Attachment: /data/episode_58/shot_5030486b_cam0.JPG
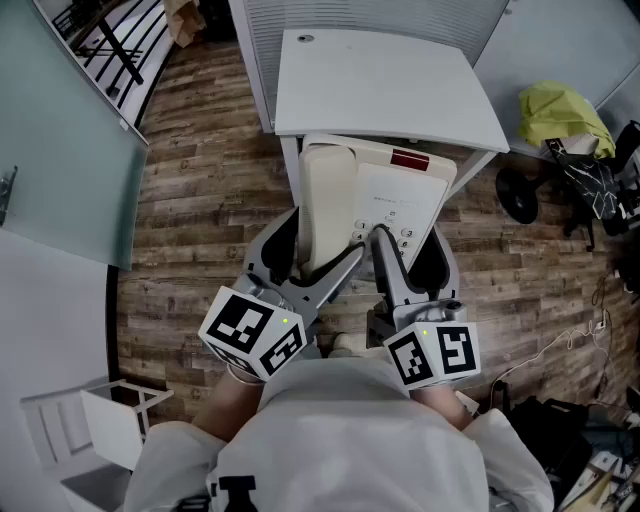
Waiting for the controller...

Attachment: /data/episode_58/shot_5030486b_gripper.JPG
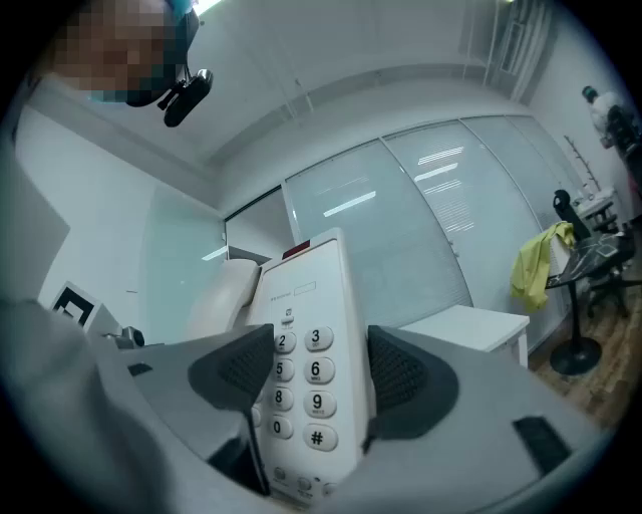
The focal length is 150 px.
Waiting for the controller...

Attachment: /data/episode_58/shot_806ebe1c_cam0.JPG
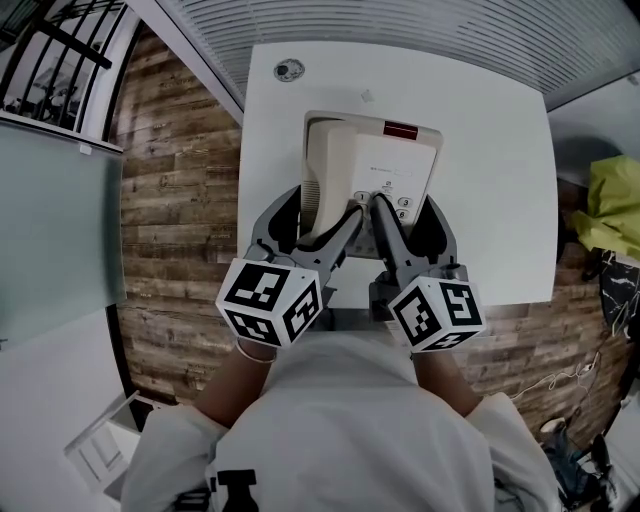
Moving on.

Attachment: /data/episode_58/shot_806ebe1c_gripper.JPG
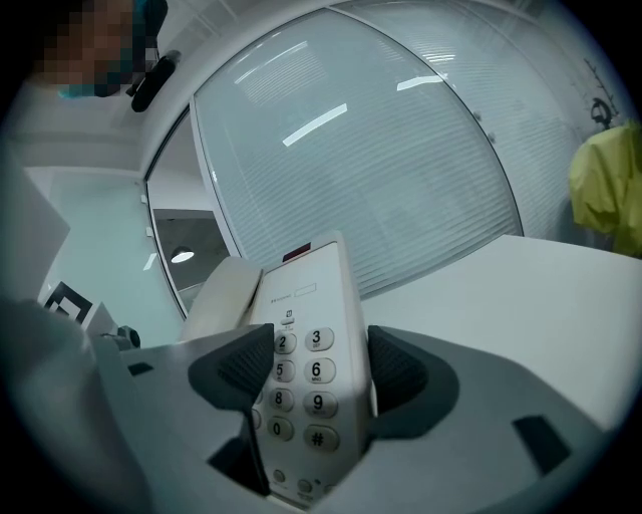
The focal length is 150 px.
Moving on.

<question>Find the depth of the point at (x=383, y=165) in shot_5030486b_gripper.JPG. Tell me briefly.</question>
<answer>Close to 1.150 m.</answer>
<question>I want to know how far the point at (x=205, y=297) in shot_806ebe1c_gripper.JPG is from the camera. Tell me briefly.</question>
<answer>Roughly 0.114 m.</answer>
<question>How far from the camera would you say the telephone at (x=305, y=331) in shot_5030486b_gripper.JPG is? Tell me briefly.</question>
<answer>It's roughly 0.094 m from the lens.</answer>
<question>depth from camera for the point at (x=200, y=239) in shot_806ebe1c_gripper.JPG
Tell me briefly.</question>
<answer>That's 3.511 m.</answer>
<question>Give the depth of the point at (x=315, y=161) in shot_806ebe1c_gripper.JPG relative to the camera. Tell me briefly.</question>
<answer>Maybe 0.462 m.</answer>
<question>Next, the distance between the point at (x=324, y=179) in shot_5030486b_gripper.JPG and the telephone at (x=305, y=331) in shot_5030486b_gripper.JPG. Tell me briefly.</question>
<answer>Estimated: 1.427 m.</answer>
